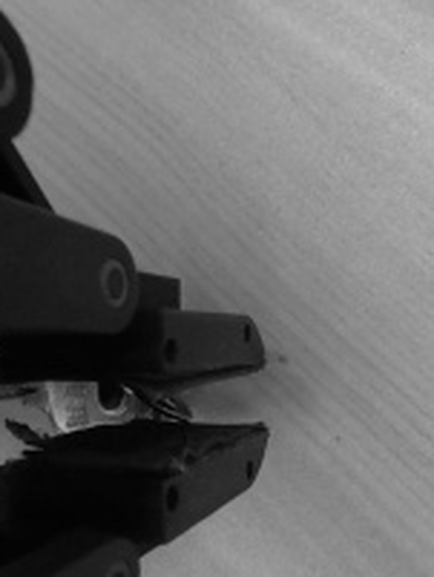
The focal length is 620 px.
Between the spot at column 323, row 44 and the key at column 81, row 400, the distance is 0.077 m.
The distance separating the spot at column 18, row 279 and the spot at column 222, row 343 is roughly 0.034 m.
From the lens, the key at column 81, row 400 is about 0.095 m away.
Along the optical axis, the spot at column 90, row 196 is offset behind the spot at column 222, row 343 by 0.046 m.
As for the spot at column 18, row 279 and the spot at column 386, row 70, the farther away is the spot at column 386, row 70.
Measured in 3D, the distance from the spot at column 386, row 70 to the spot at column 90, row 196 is 0.062 m.
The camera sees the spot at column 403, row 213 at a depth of 0.111 m.
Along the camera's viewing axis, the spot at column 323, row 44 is 0.117 m out.
